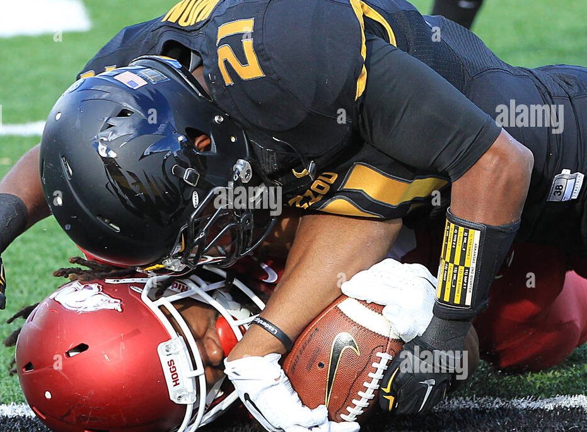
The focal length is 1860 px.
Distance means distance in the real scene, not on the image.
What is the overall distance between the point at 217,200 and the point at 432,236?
44.2 inches

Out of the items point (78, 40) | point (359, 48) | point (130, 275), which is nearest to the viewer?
point (359, 48)

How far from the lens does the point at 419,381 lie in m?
4.49

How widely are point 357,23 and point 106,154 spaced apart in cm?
64

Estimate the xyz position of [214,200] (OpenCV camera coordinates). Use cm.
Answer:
(-19, -4, 440)

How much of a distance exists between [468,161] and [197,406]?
96 cm

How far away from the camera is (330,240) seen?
4753mm

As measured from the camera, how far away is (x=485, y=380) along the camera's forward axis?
5669mm

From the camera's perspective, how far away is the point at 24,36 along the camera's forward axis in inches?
560

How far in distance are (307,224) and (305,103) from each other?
0.77 metres

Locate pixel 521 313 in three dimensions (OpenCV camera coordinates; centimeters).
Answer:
(67, 29, 552)

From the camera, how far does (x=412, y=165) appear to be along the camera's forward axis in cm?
442

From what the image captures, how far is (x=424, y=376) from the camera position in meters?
4.49

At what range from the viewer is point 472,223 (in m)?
4.35

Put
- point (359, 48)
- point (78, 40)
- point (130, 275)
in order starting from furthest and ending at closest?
point (78, 40) → point (130, 275) → point (359, 48)

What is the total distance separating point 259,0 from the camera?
4.30 metres

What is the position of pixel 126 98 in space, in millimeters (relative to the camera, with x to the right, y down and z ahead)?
(-388, -274, 4318)

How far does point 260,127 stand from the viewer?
4372 mm

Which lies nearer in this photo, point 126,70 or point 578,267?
point 126,70

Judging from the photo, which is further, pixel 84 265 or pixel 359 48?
pixel 84 265

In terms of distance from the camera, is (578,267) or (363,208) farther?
(578,267)

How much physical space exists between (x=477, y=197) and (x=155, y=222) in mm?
747

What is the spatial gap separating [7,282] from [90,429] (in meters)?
2.59
